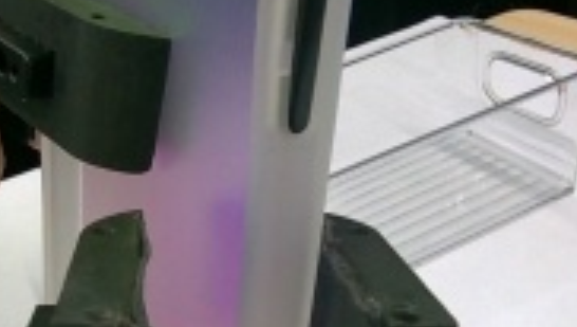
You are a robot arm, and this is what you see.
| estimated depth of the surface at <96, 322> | 0.067 m |
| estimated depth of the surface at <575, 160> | 0.390 m |
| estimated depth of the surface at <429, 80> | 0.472 m |
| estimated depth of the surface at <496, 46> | 0.411 m |
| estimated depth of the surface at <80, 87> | 0.106 m |
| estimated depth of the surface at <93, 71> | 0.105 m |
